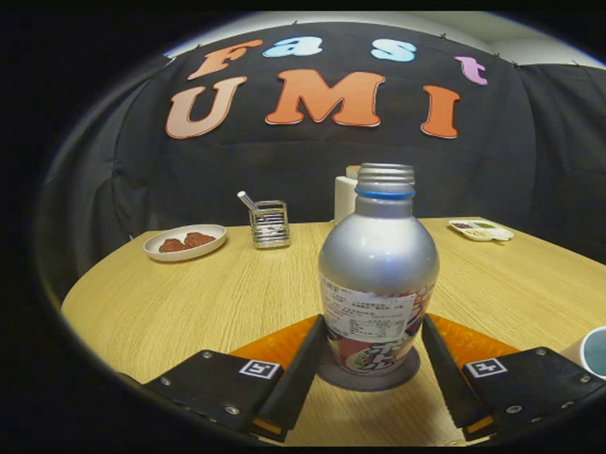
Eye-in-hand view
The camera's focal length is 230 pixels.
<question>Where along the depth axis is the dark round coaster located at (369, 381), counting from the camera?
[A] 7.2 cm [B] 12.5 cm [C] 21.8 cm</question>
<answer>B</answer>
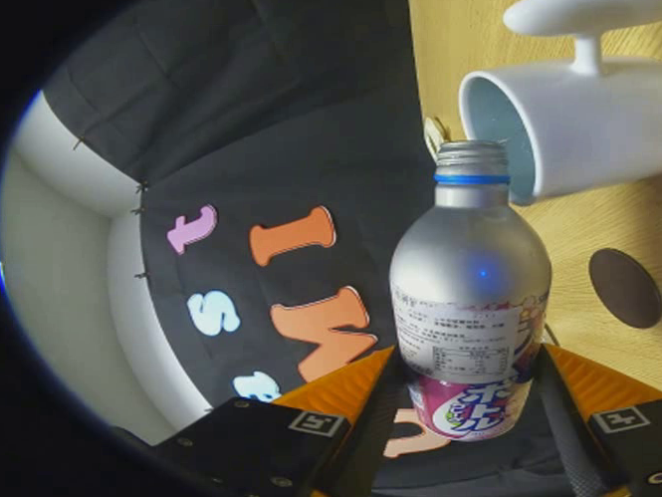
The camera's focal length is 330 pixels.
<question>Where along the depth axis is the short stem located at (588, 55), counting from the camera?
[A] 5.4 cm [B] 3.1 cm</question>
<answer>A</answer>
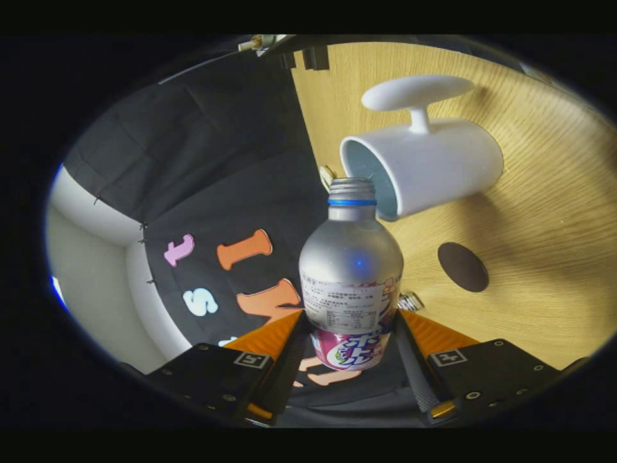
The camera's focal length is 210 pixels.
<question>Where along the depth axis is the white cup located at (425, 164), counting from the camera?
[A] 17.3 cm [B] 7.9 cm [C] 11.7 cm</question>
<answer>B</answer>
